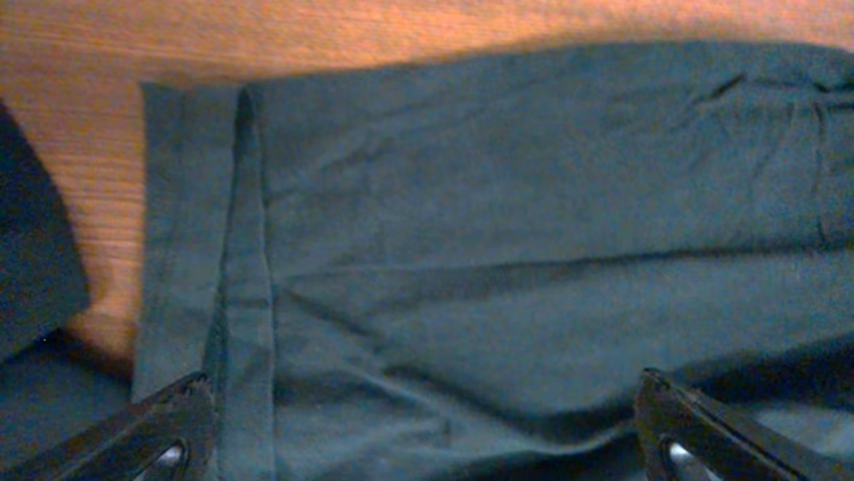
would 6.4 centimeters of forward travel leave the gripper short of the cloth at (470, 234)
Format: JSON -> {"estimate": true}
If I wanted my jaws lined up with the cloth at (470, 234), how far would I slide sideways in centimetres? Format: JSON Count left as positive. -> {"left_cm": -2.2}
